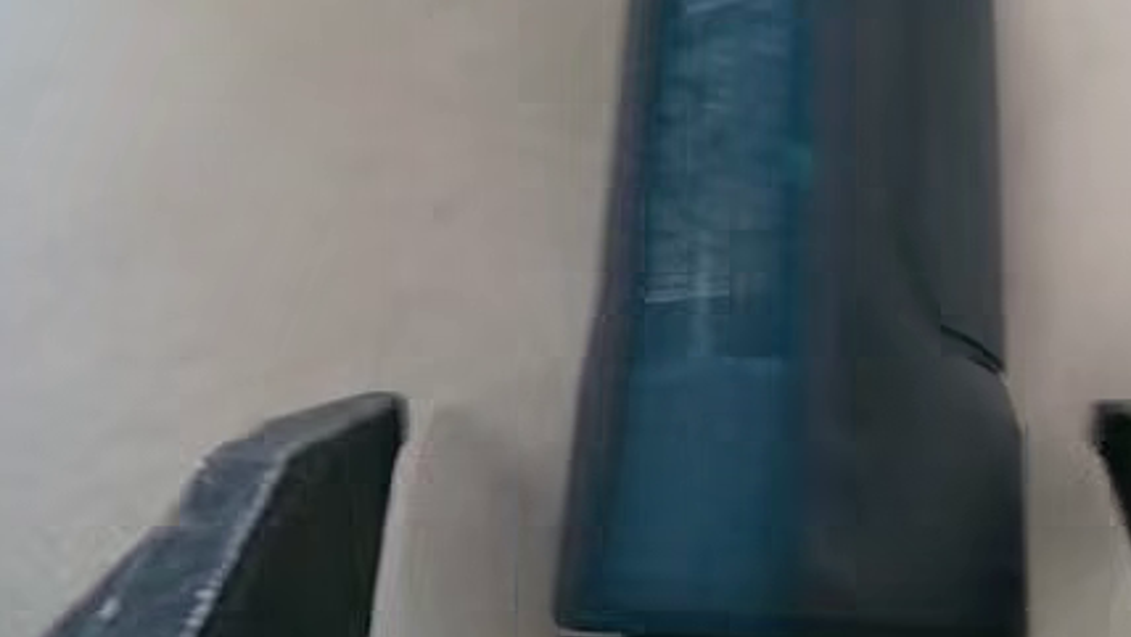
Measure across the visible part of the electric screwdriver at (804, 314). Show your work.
Actual size ≈ 3.5 cm
Edges: (595, 314), (1002, 314)
Size in the image = 1002 - 595 = 407 px
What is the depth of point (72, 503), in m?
0.109
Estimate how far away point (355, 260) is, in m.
0.117
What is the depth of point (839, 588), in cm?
7.3
